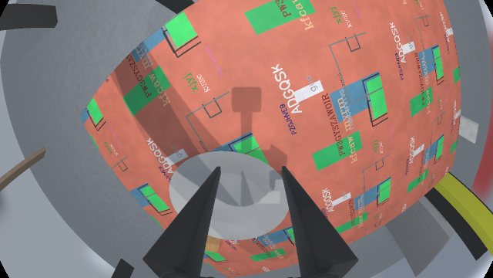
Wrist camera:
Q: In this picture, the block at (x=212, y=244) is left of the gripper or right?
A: left
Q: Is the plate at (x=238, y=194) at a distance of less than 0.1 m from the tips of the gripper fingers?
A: no
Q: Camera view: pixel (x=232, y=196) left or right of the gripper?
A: left
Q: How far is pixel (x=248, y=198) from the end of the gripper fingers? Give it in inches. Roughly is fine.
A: around 8 in
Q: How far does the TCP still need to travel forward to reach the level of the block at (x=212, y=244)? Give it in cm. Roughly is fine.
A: around 9 cm
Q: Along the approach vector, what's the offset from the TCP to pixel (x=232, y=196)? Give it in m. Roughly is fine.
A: around 0.12 m
